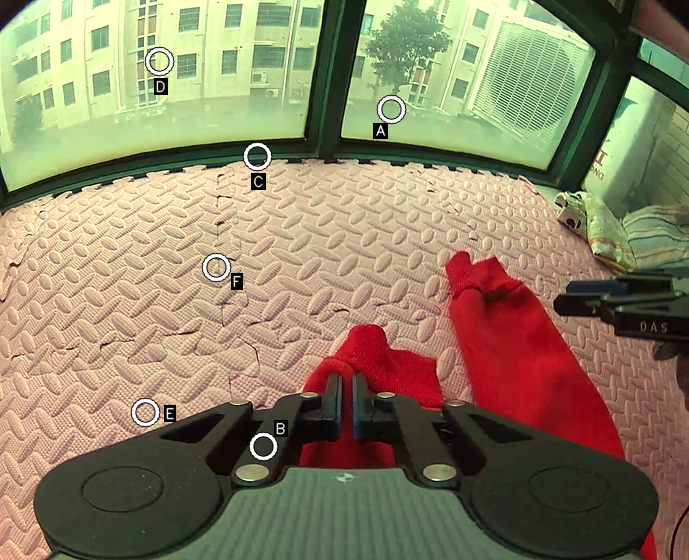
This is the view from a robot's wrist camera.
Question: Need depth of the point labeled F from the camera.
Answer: 27.3 cm.

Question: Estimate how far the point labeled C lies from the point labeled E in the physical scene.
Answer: 38.8 cm.

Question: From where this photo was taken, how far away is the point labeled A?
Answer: 46.7 cm.

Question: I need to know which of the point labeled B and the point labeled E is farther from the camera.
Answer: The point labeled E.

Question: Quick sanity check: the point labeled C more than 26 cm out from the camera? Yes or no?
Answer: Yes.

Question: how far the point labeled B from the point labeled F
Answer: 23.5 cm.

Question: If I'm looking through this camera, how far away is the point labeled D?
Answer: 29.0 cm.

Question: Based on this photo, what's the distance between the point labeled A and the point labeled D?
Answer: 38.0 cm.

